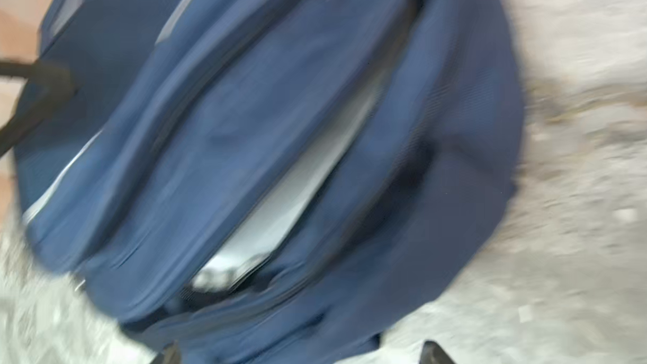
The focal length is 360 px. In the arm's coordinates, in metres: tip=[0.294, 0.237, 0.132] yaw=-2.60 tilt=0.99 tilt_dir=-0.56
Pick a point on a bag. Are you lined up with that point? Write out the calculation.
Bag: at (282, 67)
Going straight down, the gripper lands at: (426, 332)
Error right in the image ≈ -0.011 m
Error up in the image ≈ 0.096 m
Image right, in the arm's axes = (cos(yaw), sin(yaw)) = (cos(-2.60), sin(-2.60)) = (-0.857, -0.516)
Image up, in the arm's axes = (-sin(yaw), cos(yaw)) = (0.516, -0.857)
Move = error right · image right + error up · image up = -0.011 · (-0.857, -0.516) + 0.096 · (0.516, -0.857) = (0.059, -0.077) m
Goal = tip + move = (0.294, 0.237) + (0.059, -0.077) = (0.353, 0.160) m
Length of the move = √(0.059² + (-0.077)²) = 0.097 m
Lined up (within 0.02 m)? 0.097 ≥ 0.02, so no
